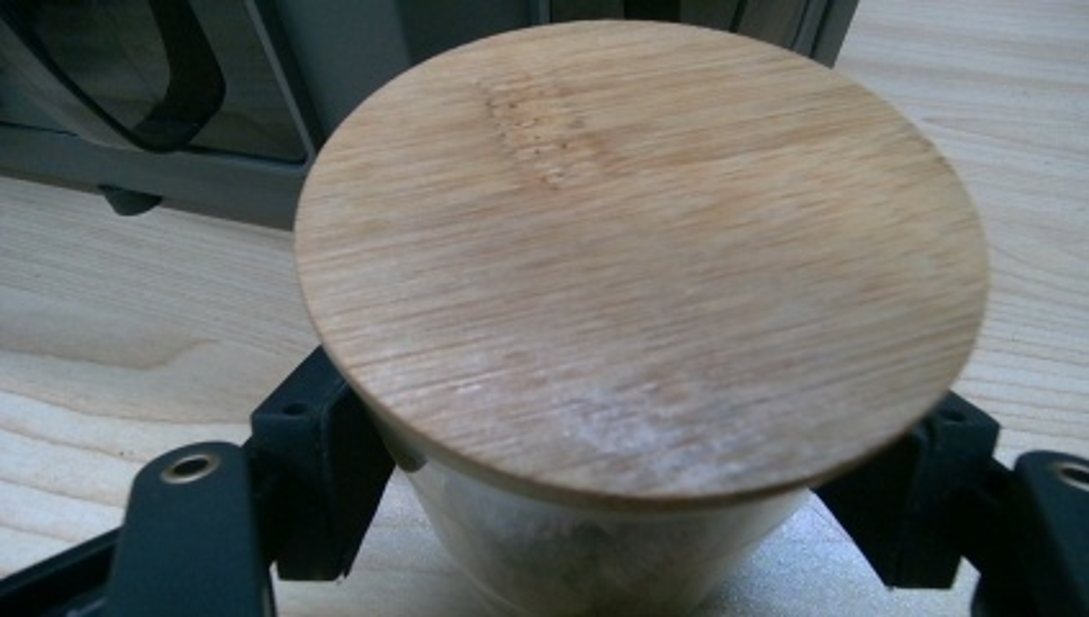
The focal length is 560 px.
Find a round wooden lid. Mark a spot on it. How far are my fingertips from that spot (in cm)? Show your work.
Where the fingertips would meet: at (587, 340), depth ≈ 11.2 cm
Round wooden lid: at (640, 250), depth ≈ 4.5 cm
Forward = object depth - fingertip depth = 4.5 - 11.2 = -6.7 cm
Right of the fingertips ≈ -0.1 cm
Down from the fingertips ≈ -1.1 cm
Total distance = √(forward² + right² + down²) = √((-6.7)² + (-0.1)² + (-1.1)²) = 6.8 cm
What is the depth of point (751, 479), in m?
0.034
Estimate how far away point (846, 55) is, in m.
0.241
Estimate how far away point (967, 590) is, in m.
0.094
